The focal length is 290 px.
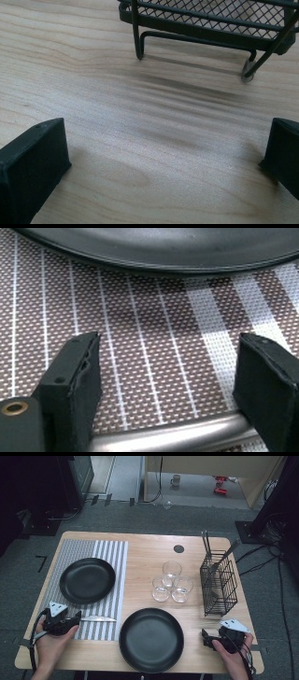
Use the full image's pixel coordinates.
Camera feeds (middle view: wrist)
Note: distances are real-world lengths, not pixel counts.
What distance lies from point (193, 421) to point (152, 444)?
0.054 feet

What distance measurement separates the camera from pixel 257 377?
8.0 cm

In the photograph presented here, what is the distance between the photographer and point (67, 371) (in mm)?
71

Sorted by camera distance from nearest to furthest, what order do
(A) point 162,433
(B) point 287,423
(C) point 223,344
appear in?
(B) point 287,423
(A) point 162,433
(C) point 223,344

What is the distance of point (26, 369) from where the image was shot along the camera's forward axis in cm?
11.1

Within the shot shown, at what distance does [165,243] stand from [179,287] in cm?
2.2

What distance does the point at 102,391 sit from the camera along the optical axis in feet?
0.354

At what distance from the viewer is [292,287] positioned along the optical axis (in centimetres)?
13.6

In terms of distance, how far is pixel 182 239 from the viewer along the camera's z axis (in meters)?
0.137

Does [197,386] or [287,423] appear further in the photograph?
[197,386]

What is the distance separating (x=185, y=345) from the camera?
0.390ft

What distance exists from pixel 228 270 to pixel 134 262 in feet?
0.109

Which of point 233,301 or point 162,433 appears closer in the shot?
point 162,433

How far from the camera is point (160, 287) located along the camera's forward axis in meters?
0.133

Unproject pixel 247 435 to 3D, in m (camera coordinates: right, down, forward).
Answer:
(0.032, 0.032, 0.097)

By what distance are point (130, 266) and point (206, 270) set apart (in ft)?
0.088

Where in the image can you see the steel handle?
(161,442)

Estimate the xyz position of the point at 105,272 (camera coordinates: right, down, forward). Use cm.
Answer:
(-2.1, -3.1, 13.6)
